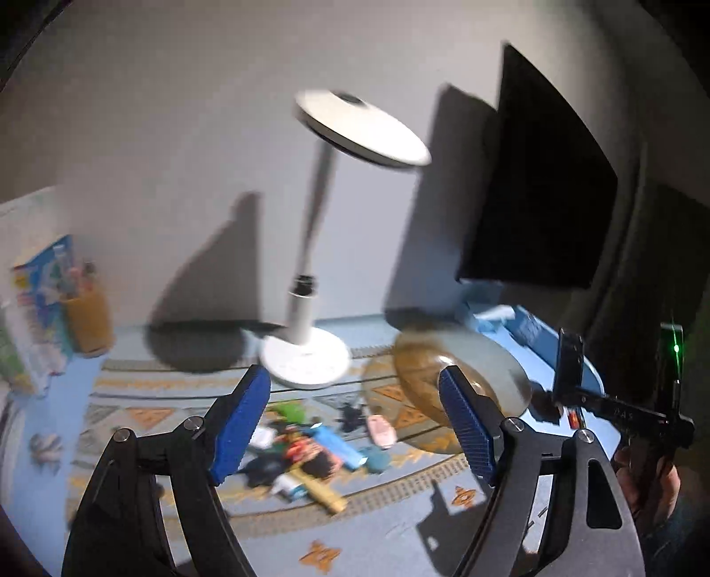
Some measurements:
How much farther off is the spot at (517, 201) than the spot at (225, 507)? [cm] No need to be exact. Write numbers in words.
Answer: twenty-six centimetres
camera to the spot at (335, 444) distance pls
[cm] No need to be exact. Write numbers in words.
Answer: thirty-one centimetres
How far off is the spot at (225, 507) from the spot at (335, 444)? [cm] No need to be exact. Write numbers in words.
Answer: sixteen centimetres
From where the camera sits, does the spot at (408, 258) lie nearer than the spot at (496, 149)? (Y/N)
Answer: N
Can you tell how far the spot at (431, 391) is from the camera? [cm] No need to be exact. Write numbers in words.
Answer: forty-five centimetres
